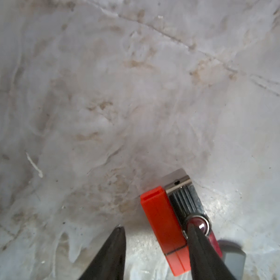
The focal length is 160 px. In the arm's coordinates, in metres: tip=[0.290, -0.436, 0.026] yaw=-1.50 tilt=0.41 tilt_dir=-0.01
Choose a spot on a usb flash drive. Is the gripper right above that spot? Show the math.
Usb flash drive: pixel (160, 223)
Spot straight below the gripper: (158, 230)
Gap right in the picture ≈ 0.001 m
Gap up in the picture ≈ 0.005 m
Picture right, in the arm's axes = (cos(yaw), sin(yaw)) = (cos(-1.50), sin(-1.50)) = (0.071, -0.997)
Picture up, in the arm's axes = (-sin(yaw), cos(yaw)) = (0.997, 0.071)
Move = gap right × picture right + gap up × picture up = 0.001 × (0.071, -0.997) + 0.005 × (0.997, 0.071) = (0.005, -0.001) m
Goal = tip + move = (0.290, -0.436) + (0.005, -0.001) = (0.295, -0.437) m
Length of the move = √(0.005² + (-0.001)²) = 0.005 m
Lined up (within 0.02 m)? 0.005 < 0.02, so yes
